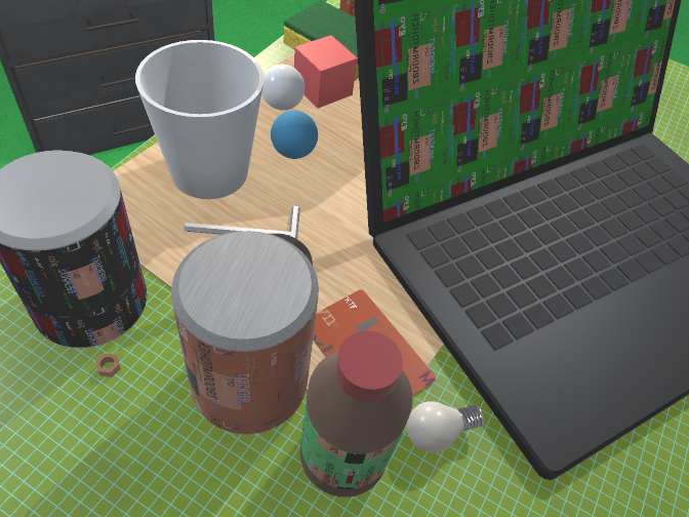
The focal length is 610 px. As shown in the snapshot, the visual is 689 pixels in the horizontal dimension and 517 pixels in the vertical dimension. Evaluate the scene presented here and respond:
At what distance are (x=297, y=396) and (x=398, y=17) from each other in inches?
9.60

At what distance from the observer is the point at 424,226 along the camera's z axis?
477 mm

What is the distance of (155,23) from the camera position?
1557mm

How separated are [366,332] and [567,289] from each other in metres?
0.224

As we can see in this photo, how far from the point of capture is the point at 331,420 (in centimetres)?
29.2

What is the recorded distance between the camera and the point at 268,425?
1.198 feet

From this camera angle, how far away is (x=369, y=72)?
1.304 ft

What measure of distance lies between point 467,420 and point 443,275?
113 millimetres

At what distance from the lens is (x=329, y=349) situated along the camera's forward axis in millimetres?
414

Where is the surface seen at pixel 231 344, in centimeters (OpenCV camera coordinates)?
(-5.3, 4.0, 28.9)

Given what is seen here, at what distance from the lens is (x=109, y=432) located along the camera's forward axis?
36.7 cm

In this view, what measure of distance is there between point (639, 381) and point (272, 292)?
0.868ft

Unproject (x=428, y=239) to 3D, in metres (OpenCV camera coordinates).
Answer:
(0.064, -0.014, 0.468)

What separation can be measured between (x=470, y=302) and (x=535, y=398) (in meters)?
0.079

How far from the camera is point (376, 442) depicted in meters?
0.294

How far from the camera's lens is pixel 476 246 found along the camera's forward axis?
1.537 feet

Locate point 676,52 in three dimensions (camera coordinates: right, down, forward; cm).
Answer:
(132.3, -81.9, 244.7)
